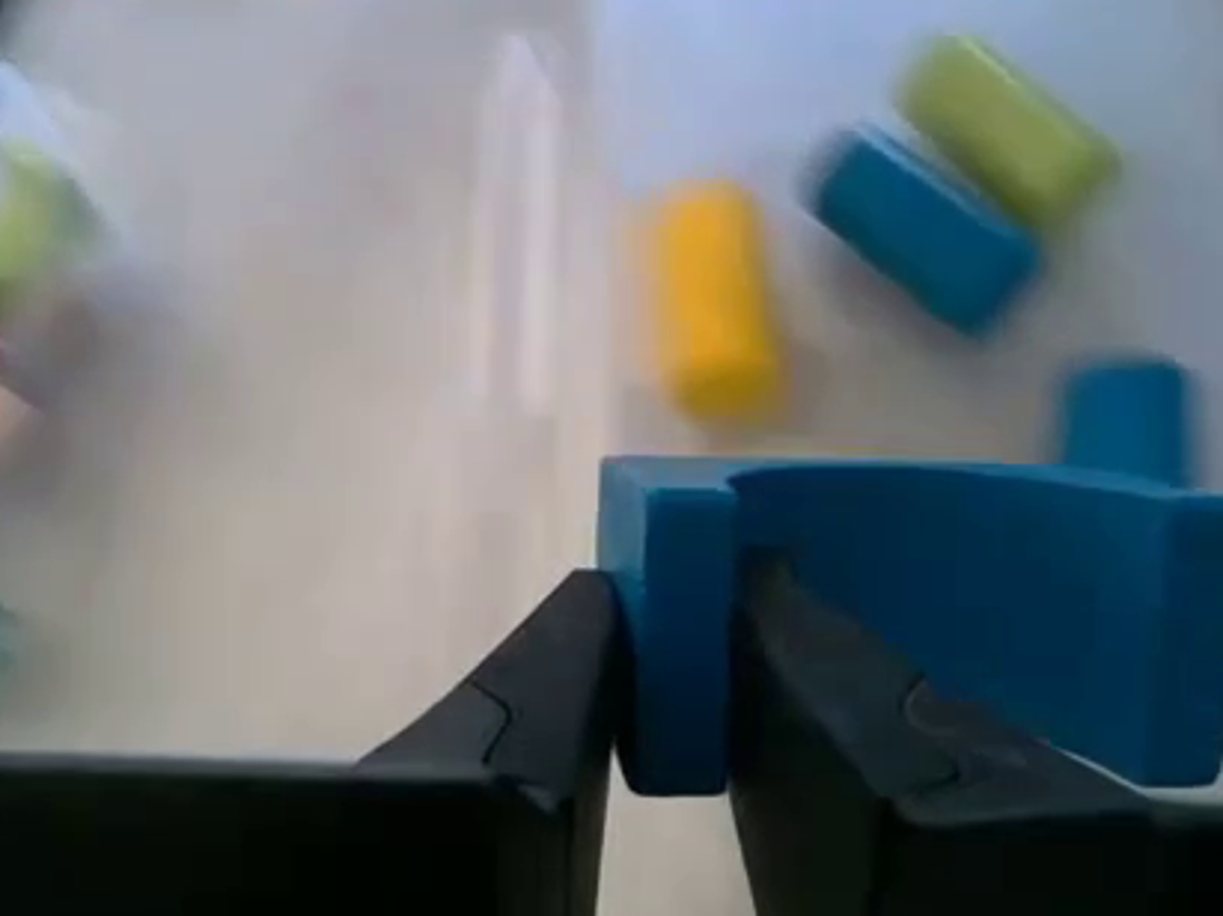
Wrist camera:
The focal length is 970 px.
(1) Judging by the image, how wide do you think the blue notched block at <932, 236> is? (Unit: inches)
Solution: The blue notched block at <932, 236> is approximately 1.2 in in width.
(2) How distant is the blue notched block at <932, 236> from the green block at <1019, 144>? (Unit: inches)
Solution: The green block at <1019, 144> and the blue notched block at <932, 236> sit about 1.5 in from each other.
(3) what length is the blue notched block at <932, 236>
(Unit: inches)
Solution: The object referred to as the blue notched block at <932, 236> is roughly 2.4 in long.
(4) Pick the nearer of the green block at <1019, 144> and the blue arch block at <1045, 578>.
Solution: Of the green block at <1019, 144> and the blue arch block at <1045, 578>, the shallower in depth is the blue arch block.
